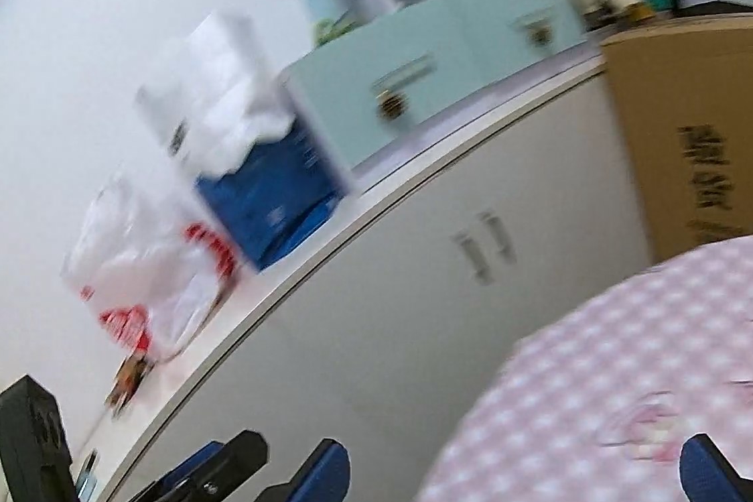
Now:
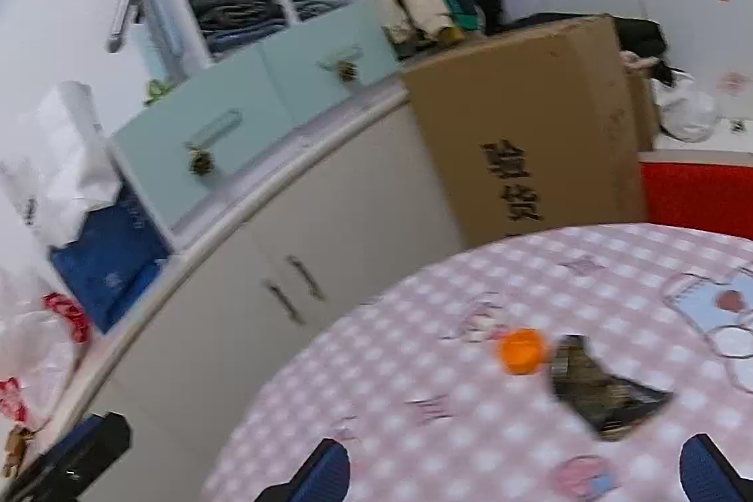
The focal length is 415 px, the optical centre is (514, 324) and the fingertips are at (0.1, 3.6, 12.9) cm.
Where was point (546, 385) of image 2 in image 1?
out of view
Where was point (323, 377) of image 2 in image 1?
[612, 344]
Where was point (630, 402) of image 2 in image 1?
out of view
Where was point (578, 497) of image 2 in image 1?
out of view
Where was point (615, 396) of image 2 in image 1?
out of view
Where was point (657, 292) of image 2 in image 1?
out of view
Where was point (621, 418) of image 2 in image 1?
out of view
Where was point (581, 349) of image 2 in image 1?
out of view
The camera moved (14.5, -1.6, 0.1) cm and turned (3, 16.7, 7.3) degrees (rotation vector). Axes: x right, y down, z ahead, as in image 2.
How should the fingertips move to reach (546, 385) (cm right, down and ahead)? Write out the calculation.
In image 1: out of view, so can't triangulate
Depth by eye ~ 25.2 cm
Right of the camera = (x - centre x) * depth / focal length = (546 - 514) * 25.2 / 415 = 1.9 cm
Down from the camera = (y - centre y) * depth / focal length = (385 - 324) * 25.2 / 415 = 3.7 cm
Offset = (right, down, depth) - fingertips = (1.9, 3.7, 25.2) - (0.1, 3.6, 12.9) = (1.8, 0.1, 12.3) cm
Between the fingers? no
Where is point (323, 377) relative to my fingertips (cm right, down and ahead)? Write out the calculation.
In image 1: (612, 344)
Lens distortion: too large to triangulate
Depth by eye ~ 31.9 cm
Right of the camera ~ -16.0 cm
Down from the camera ~ 4.4 cm
Offset = (right, down, depth) - fingertips = (-16.0, 4.4, 31.9) - (0.1, 3.6, 12.9) = (-16.1, 0.8, 19.0) cm
Between the fingers? no
